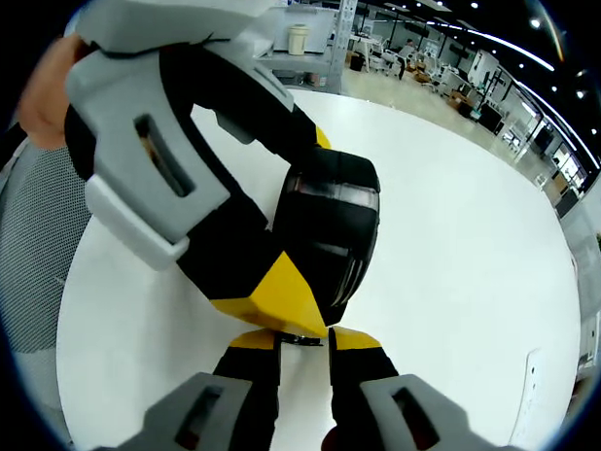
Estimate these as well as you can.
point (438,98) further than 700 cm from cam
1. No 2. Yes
1. No
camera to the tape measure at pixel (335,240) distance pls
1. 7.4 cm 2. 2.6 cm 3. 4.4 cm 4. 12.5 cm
1. 7.4 cm
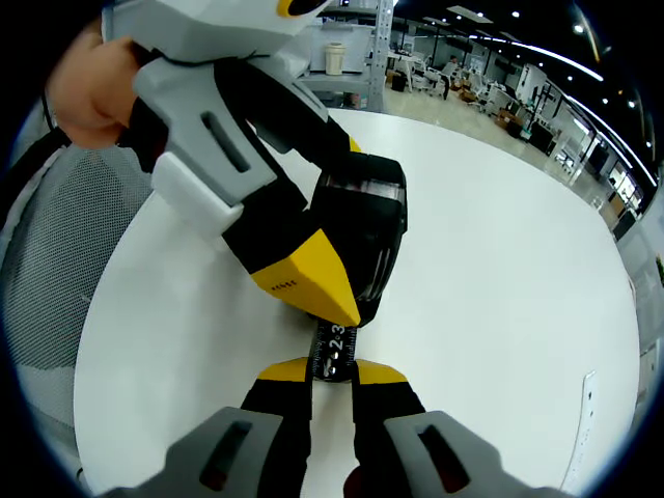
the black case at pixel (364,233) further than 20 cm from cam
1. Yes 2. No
2. No
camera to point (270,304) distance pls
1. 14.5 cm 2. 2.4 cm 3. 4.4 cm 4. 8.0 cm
1. 14.5 cm
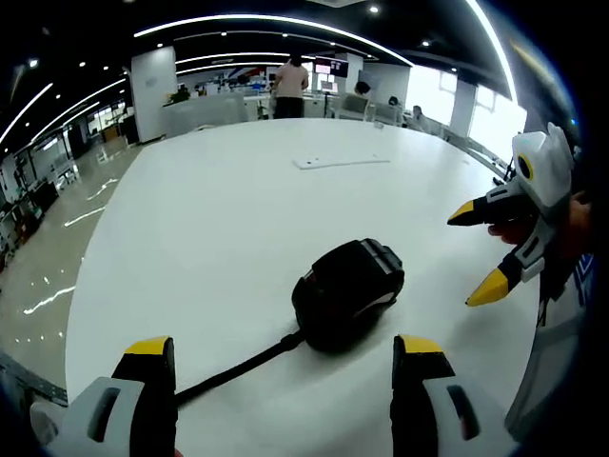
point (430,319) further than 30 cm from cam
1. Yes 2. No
2. No
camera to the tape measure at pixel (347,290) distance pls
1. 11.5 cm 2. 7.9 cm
1. 11.5 cm
